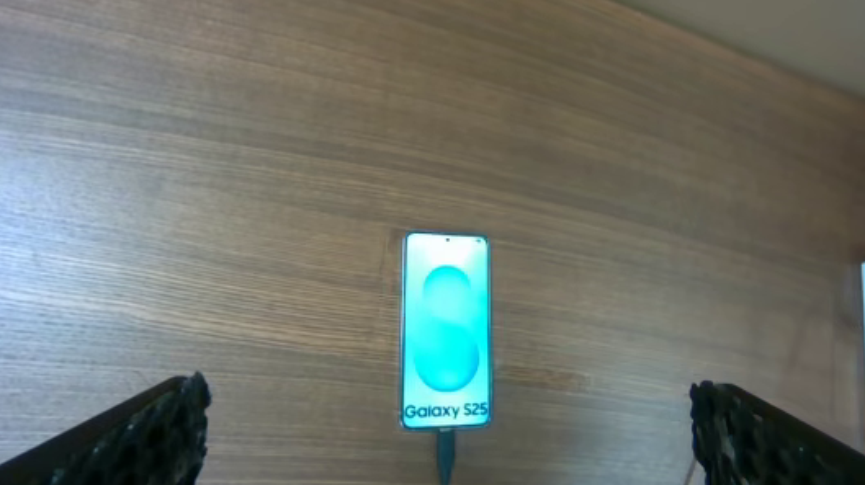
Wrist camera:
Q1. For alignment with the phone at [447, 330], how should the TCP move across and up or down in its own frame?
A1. left: 0.009 metres / down: 0.182 metres

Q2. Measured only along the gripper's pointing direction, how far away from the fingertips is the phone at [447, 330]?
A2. 0.256 metres

